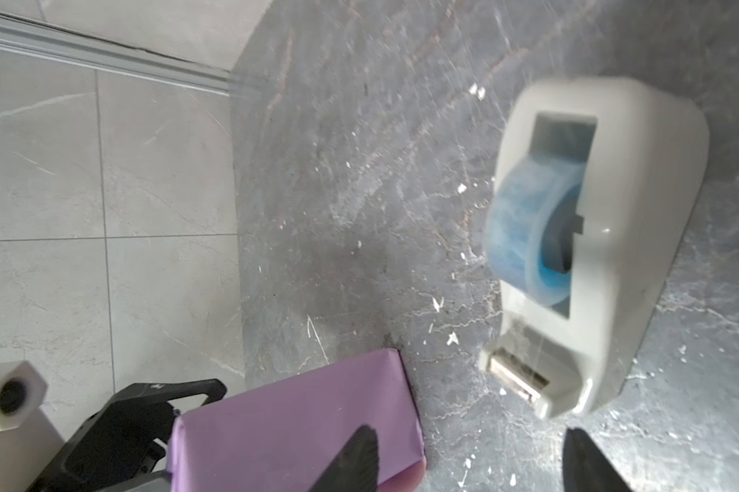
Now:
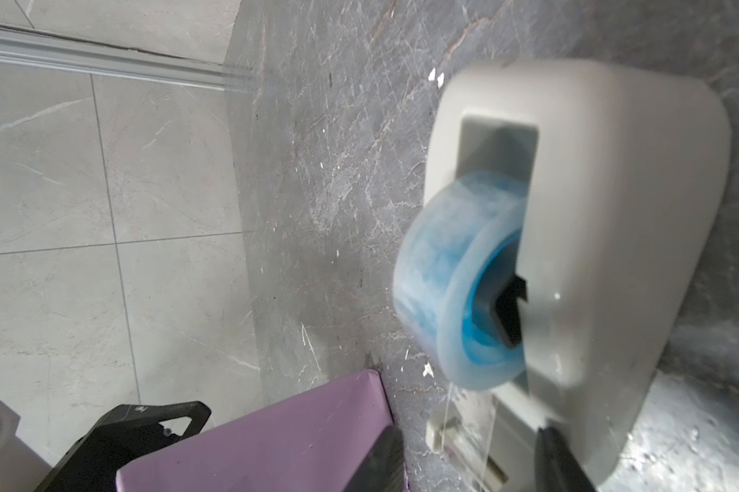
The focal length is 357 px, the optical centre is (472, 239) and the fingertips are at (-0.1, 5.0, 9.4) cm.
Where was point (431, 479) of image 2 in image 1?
[449, 439]
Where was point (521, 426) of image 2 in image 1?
[558, 348]
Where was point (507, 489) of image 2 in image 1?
[550, 388]
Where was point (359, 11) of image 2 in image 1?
[402, 34]
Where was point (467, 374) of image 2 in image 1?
[539, 290]
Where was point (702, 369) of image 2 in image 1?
[689, 300]
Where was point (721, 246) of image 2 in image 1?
[702, 211]
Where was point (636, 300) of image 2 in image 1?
[650, 241]
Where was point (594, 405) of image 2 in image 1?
[616, 327]
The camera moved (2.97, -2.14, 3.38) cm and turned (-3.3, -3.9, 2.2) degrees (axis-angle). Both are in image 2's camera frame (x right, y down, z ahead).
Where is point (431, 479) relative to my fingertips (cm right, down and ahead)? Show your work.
Match in image 1: (449, 439)
Lens distortion: small
Corrected for the turn = (449, 439) rotated by (3.3, 3.9, -2.2) degrees = (481, 413)
Shift in y = 413 - 479 = -66 px
Pixels from centre = 413 - 239 = 174 px
Depth = (focal length * move down - pixels from centre * move ahead) / shift = (357 * (-2.14) - 174 * 3.38) / (-66) = (-763.98 - 588.12) / (-66) = -1352.1 / (-66) = 20.5 cm
Right of the camera: about -2.3 cm
Down from the camera: about 12.9 cm
From the fingertips = (right, down, depth) - fingertips = (-2.3, 12.9, 20.5) - (-0.1, 5.0, 9.4) = (-2.2, 7.9, 11.1) cm
Between the fingers? no
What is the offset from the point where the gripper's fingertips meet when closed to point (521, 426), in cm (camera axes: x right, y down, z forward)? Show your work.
Match in image 1: (558, 348)
Lens distortion: small
Corrected for the turn = (558, 348) rotated by (3.3, 3.9, -2.2) degrees = (586, 324)
Shift in y = 324 - 426 = -102 px
Pixels from centre = 324 - 239 = 85 px
Depth = (focal length * move down - pixels from centre * move ahead) / shift = (357 * (-2.14) - 85 * 3.38) / (-102) = (-763.98 - 287.3) / (-102) = -1051.28 / (-102) = 10.3 cm
Right of the camera: about 1.5 cm
Down from the camera: about 5.1 cm
From the fingertips = (right, down, depth) - fingertips = (1.5, 5.1, 10.3) - (-0.1, 5.0, 9.4) = (1.6, 0.1, 0.9) cm
Between the fingers? maybe
